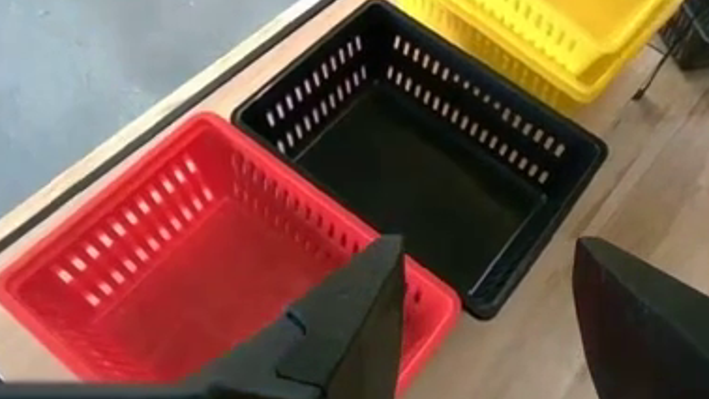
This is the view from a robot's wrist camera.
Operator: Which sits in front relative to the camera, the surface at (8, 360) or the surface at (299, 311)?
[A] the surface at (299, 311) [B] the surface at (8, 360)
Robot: [A] the surface at (299, 311)
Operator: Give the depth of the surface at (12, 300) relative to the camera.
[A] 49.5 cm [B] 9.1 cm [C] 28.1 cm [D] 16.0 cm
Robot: [C] 28.1 cm
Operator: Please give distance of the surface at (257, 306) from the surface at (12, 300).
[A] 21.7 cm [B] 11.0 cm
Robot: [B] 11.0 cm
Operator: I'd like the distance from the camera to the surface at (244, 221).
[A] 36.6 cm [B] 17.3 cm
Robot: [A] 36.6 cm
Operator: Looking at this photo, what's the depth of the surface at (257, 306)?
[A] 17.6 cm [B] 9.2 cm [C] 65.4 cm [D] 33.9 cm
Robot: [D] 33.9 cm
